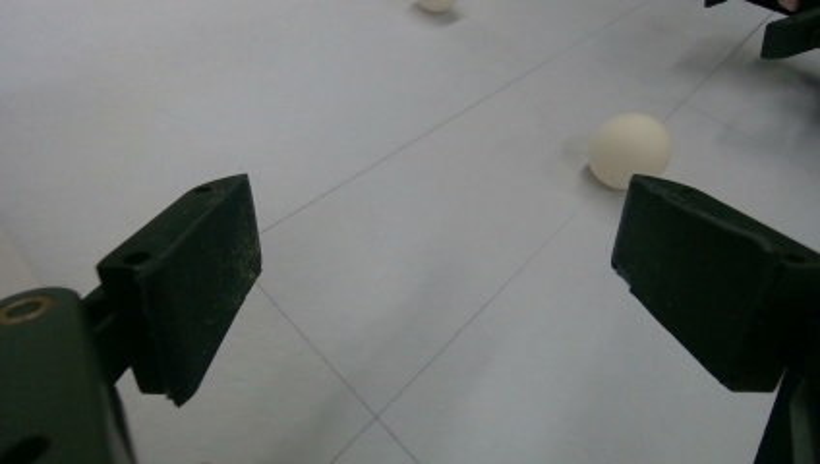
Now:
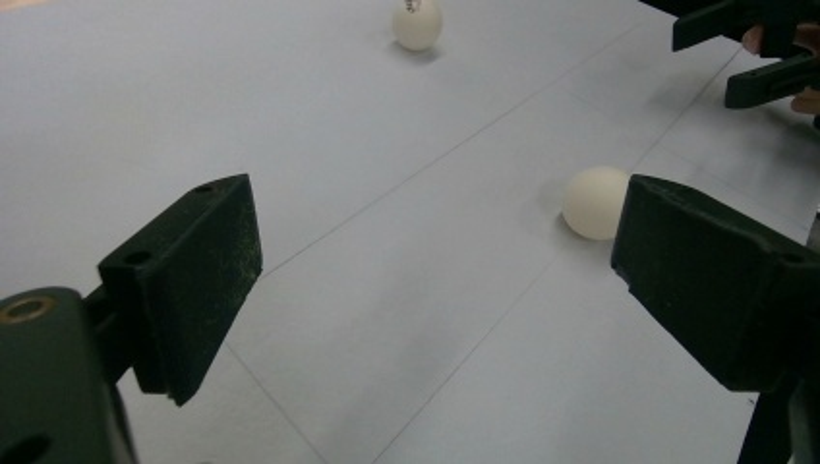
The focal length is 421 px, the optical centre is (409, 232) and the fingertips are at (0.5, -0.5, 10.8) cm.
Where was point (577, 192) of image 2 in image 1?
[607, 139]
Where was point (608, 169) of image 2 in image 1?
[639, 116]
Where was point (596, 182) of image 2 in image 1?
[627, 129]
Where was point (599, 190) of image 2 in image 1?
[630, 136]
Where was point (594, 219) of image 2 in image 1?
[624, 166]
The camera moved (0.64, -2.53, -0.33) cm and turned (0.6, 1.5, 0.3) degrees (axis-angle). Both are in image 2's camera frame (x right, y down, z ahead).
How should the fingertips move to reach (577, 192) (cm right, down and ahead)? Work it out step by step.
Match in image 1: (607, 139)
Lens distortion: small
With the camera's turn undone = (607, 139) rotated by (-0.6, -1.5, -0.3) degrees = (593, 144)
Disparity in y = 144 - 192 = -48 px
Pixels from centre = 144 - 232 = -88 px
Depth = (focal length · move down - pixels from centre · move ahead) / disparity = (421 · (-2.53) - (-88) · (-0.33)) / (-48) = (-1065.13 - 29.04) / (-48) = -1094.17 / (-48) = 22.8 cm
Right of the camera = (x - centre x) · depth / focal length = (577 - 409) · 22.8 / 421 = 9.1 cm
Down from the camera = (y - centre y) · depth / focal length = (192 - 232) · 22.8 / 421 = -2.2 cm
From the fingertips = (right, down, depth) - fingertips = (9.1, -2.2, 22.8) - (0.5, -0.5, 10.8) = (8.6, -1.7, 12.0) cm
If I closed now, would that point be between the fingertips? no
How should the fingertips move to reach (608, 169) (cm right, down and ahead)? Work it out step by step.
Match in image 1: (639, 116)
Lens distortion: small
With the camera's turn undone = (639, 116) rotated by (-0.6, -1.5, -0.3) degrees = (624, 121)
Disparity in y = 121 - 169 = -48 px
Pixels from centre = 121 - 232 = -111 px
Depth = (focal length · move down - pixels from centre · move ahead) / disparity = (421 · (-2.53) - (-111) · (-0.33)) / (-48) = (-1065.13 - 36.63) / (-48) = -1101.76 / (-48) = 23.0 cm
Right of the camera = (x - centre x) · depth / focal length = (608 - 409) · 23.0 / 421 = 10.9 cm
Down from the camera = (y - centre y) · depth / focal length = (169 - 232) · 23.0 / 421 = -3.4 cm
From the fingertips = (right, down, depth) - fingertips = (10.9, -3.4, 23.0) - (0.5, -0.5, 10.8) = (10.4, -2.9, 12.2) cm
If I closed now, would that point be between the fingertips? no
